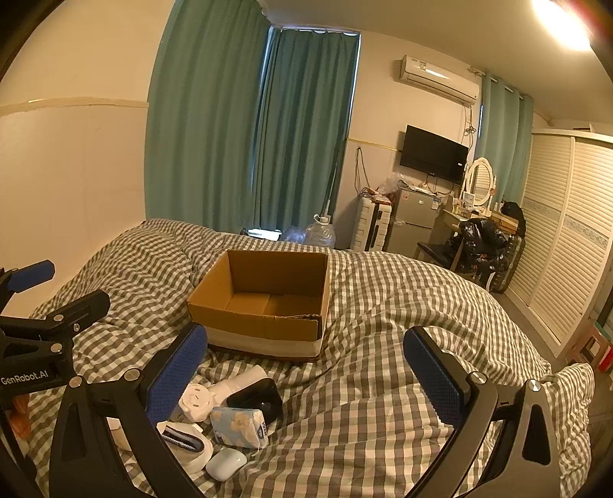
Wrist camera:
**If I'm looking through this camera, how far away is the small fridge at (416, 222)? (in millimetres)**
1942 millimetres

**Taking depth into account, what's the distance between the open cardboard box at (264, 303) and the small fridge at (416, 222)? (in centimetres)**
185 centimetres

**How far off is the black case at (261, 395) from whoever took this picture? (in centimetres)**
27 centimetres

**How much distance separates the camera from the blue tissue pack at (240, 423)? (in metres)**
0.21 metres

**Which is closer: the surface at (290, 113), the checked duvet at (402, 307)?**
The checked duvet at (402, 307)

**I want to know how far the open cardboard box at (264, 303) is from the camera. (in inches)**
19 inches

